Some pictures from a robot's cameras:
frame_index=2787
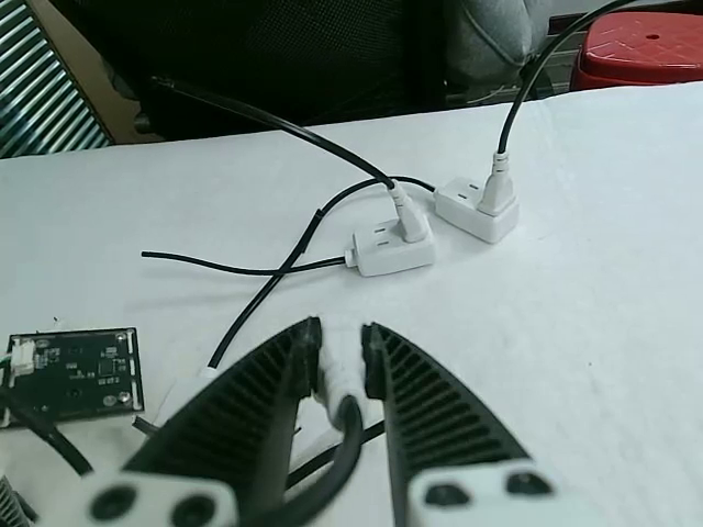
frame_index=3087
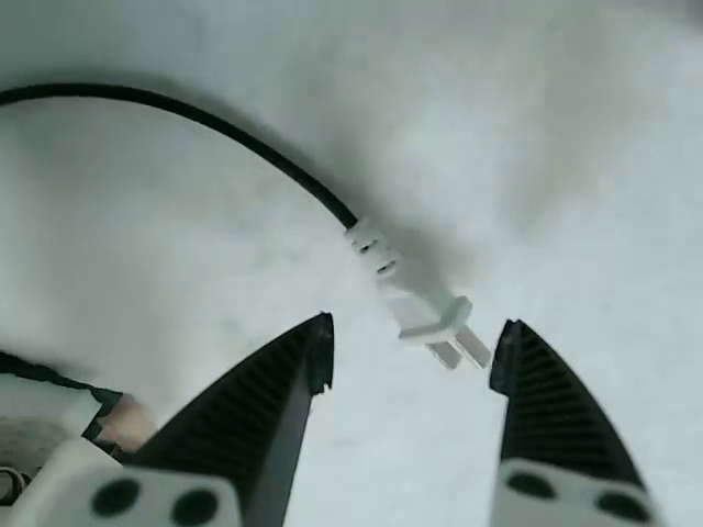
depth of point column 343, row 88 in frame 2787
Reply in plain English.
That's 60 cm.
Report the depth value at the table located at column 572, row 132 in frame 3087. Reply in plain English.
Approximately 12 cm.
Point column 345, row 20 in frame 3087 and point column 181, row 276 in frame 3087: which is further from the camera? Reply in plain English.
Probably point column 181, row 276 in frame 3087.
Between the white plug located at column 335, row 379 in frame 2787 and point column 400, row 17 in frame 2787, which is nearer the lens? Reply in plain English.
The closer one is the white plug located at column 335, row 379 in frame 2787.
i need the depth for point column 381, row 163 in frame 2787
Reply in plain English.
Approximately 40 cm.
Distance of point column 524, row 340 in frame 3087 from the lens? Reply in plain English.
11 cm or so.
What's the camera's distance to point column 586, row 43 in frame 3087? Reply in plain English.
Somewhere near 11 cm.
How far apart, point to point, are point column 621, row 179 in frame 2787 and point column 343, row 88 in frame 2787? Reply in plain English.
Looks like 36 cm.
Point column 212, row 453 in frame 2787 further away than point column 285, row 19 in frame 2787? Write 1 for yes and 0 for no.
0
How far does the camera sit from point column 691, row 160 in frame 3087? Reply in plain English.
12 cm from the camera.
